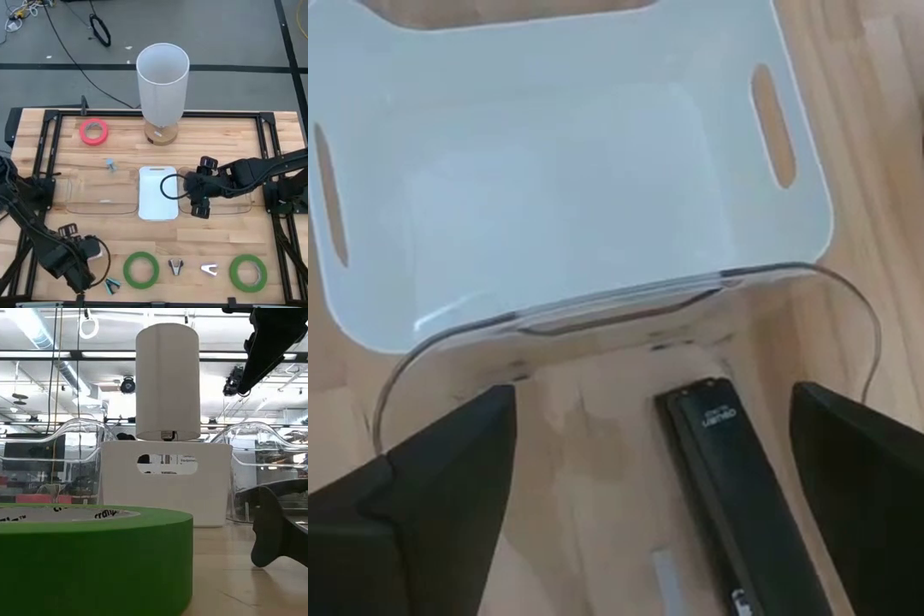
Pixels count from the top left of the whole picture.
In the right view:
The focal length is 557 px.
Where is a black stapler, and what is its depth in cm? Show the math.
Location: (722, 497)
Opposite edges: (702, 520), (783, 491)
Apparent size = sqrt((783 - 702)**2 + (520 - 491)**2) = 86 px
Physical size ~ 3.8 cm
Depth = focal length * physical size / apparent size = 557 * 3.8 / 86 = 24.6 cm
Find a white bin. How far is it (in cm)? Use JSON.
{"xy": [552, 163], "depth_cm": 28.7}
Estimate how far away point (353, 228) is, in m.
0.213
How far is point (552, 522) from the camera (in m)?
0.264
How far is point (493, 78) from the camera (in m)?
0.264
